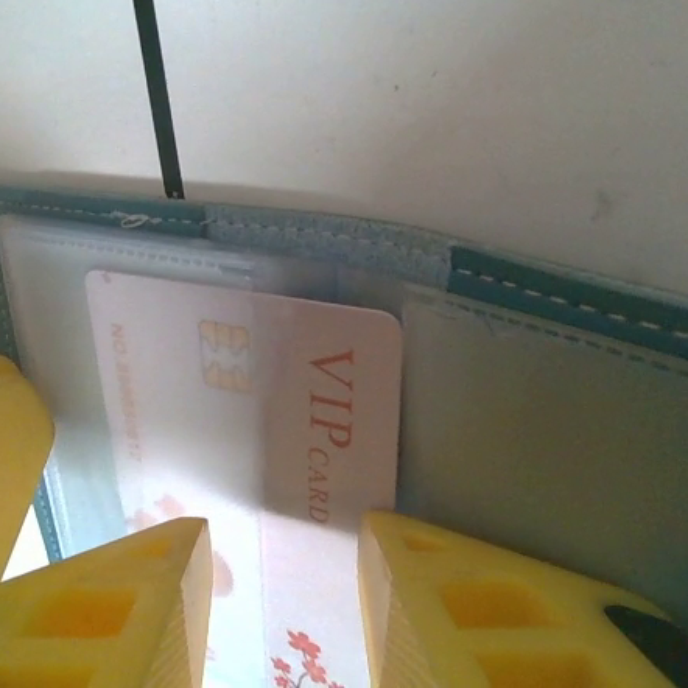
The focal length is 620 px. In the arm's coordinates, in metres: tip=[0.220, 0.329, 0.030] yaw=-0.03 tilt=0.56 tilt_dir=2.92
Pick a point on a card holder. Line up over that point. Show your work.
Card holder: at (587, 411)
Where the gripper would land: (309, 517)
Gap right in the image ≈ 0.036 m
Gap up in the image ≈ 0.025 m
Image right, in the arm's axes = (cos(yaw), sin(yaw)) = (cos(-0.03), sin(-0.03)) = (1.000, -0.030)
Image up, in the arm's axes = (-sin(yaw), cos(yaw)) = (0.030, 1.000)
Move = gap right × image right + gap up × image up = 0.036 × (1.000, -0.030) + 0.025 × (0.030, 1.000) = (0.037, 0.024) m
Target = tip + move = (0.220, 0.329) + (0.037, 0.024) = (0.257, 0.353) m
Distance to move = √(0.037² + 0.024²) = 0.044 m
Lined up before the move (within 0.02 m)? 0.044 ≥ 0.02, so no
